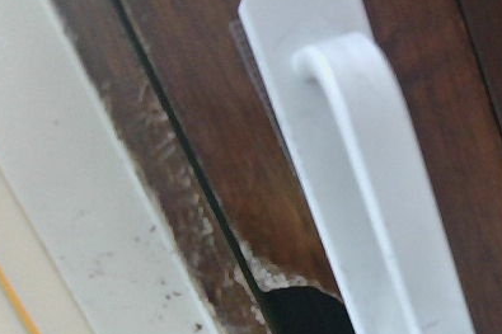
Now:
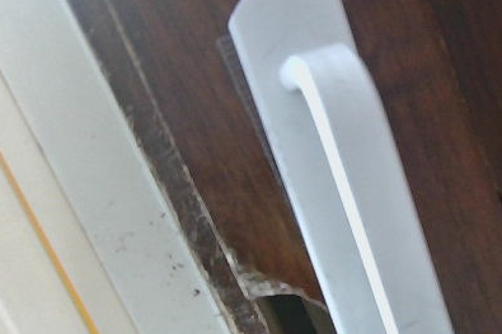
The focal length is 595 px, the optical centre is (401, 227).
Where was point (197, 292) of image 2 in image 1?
[198, 327]
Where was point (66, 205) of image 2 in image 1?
[21, 216]
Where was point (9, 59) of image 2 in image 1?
out of view
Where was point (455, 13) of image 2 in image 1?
out of view
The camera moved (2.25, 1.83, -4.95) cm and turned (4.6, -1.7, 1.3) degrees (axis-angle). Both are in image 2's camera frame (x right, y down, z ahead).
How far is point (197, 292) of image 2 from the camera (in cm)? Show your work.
Match in image 1: (198, 327)
Lens distortion: small
With the camera's turn undone = (198, 327) rotated by (-4.6, 1.7, -1.3) degrees = (217, 380)
Disparity in y = 380 - 292 = 88 px
Pixels from centre = 380 - 227 = 153 px
Depth = (focal length · move down - pixels from centre · move ahead) / disparity = (595 · 1.83 - 153 · (-4.95)) / 88 = (1088.85 - (-757.35)) / 88 = 1846.2 / 88 = 21.0 cm
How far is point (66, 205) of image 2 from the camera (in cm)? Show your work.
Match in image 1: (21, 216)
Lens distortion: small
With the camera's turn undone = (21, 216) rotated by (-4.6, 1.7, -1.3) degrees = (45, 272)
Disparity in y = 272 - 205 = 67 px
Pixels from centre = 272 - 227 = 45 px
Depth = (focal length · move down - pixels from centre · move ahead) / disparity = (595 · 1.83 - 45 · (-4.95)) / 67 = (1088.85 - (-222.75)) / 67 = 1311.6 / 67 = 19.6 cm
